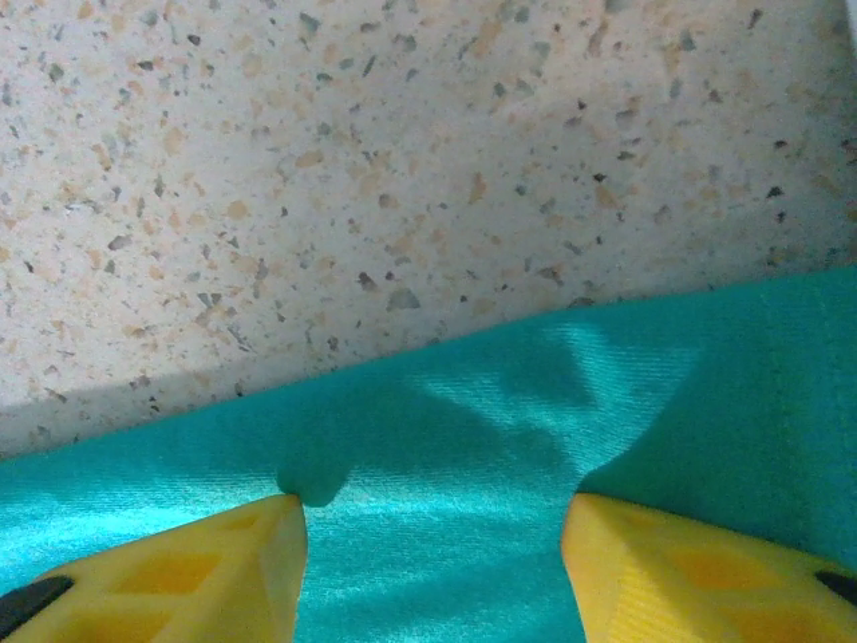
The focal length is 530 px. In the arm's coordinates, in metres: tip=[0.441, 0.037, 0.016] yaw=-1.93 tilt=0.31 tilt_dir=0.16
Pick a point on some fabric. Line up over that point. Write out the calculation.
Fabric: pixel (438, 461)
Spot straight below the gripper: (438, 521)
Offset right in the image: about 0.001 m
Offset up in the image: about 0.012 m
Image right, in the arm's axes = (cos(yaw), sin(yaw)) = (cos(-1.93), sin(-1.93)) = (-0.352, -0.936)
Image up, in the arm's axes = (-sin(yaw), cos(yaw)) = (0.936, -0.352)
Move = offset right * image right + offset up * image up = 0.001 * (-0.352, -0.936) + 0.012 * (0.936, -0.352) = (0.011, -0.005) m
Target = tip + move = (0.441, 0.037) + (0.011, -0.005) = (0.452, 0.032) m
Distance to move = sqrt(0.011^2 + (-0.005)^2) = 0.012 m
Lined up already (within 0.02 m)? 0.012 < 0.02, so yes
